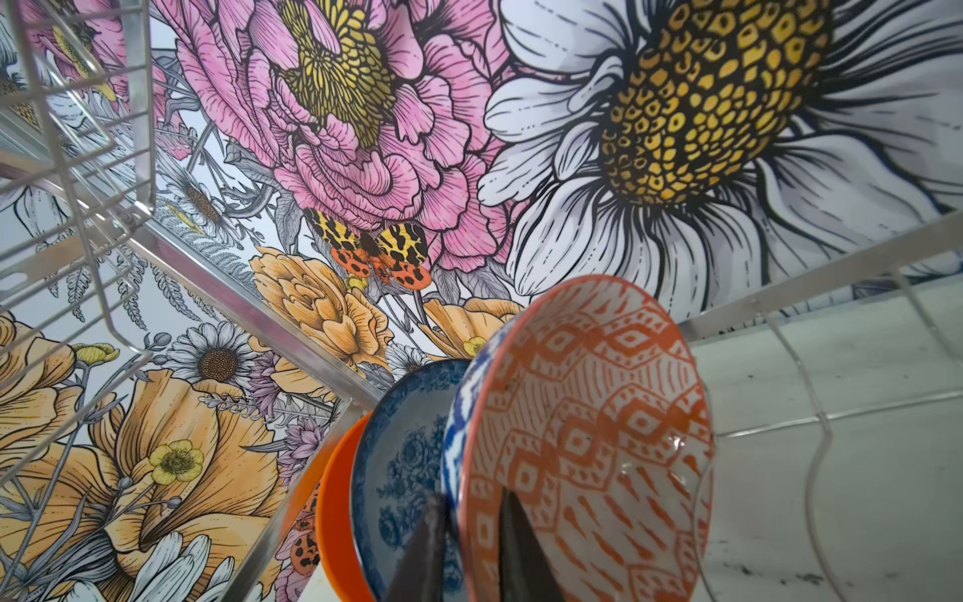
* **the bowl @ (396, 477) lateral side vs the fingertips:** left
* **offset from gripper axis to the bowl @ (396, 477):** 37 mm left, 58 mm down
